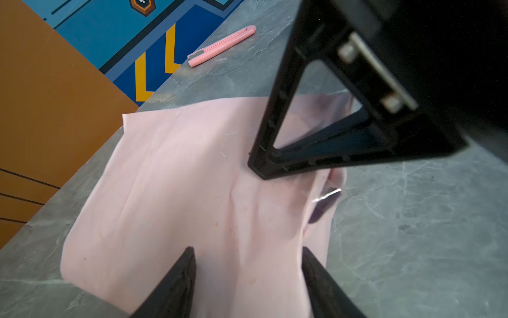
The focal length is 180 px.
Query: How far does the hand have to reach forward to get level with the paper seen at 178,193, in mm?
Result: 39 mm
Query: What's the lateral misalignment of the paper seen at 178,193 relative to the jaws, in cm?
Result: 4.7 cm left
